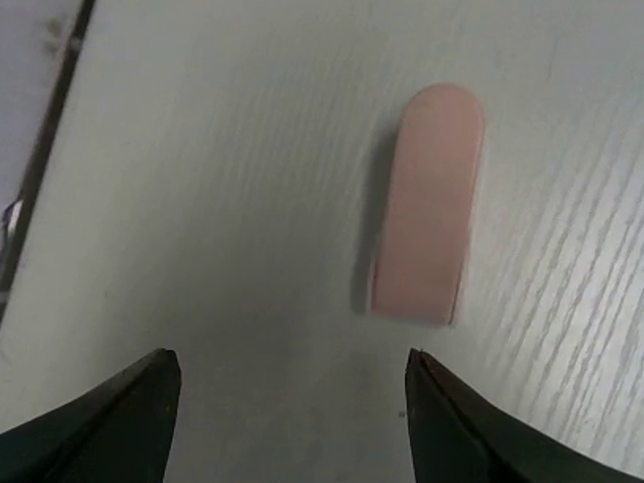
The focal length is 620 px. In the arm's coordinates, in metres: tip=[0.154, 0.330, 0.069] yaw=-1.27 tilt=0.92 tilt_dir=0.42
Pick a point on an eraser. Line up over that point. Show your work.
Eraser: at (428, 225)
Where the gripper would land: (324, 351)
Gap right in the image ≈ 0.032 m
Gap up in the image ≈ 0.036 m
Image right, in the arm's axes = (cos(yaw), sin(yaw)) = (cos(-1.27), sin(-1.27)) = (0.296, -0.955)
Image up, in the arm's axes = (-sin(yaw), cos(yaw)) = (0.955, 0.296)
Move = gap right · image right + gap up · image up = 0.032 · (0.296, -0.955) + 0.036 · (0.955, 0.296) = (0.044, -0.020) m
Target = tip + move = (0.154, 0.330) + (0.044, -0.020) = (0.198, 0.310) m
Distance to move = √(0.044² + (-0.020)²) = 0.048 m
Lined up before moving (within 0.02 m)? 0.048 ≥ 0.02, so no
